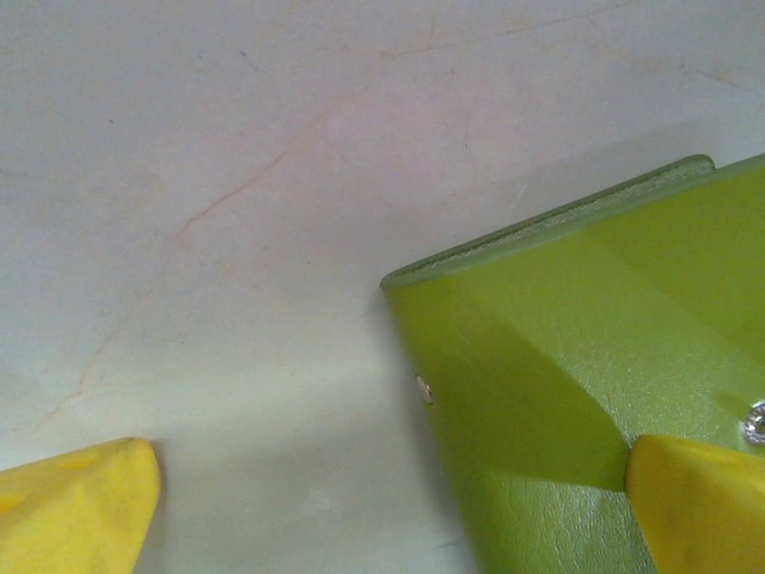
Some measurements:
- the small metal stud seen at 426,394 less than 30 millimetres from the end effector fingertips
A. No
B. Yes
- B
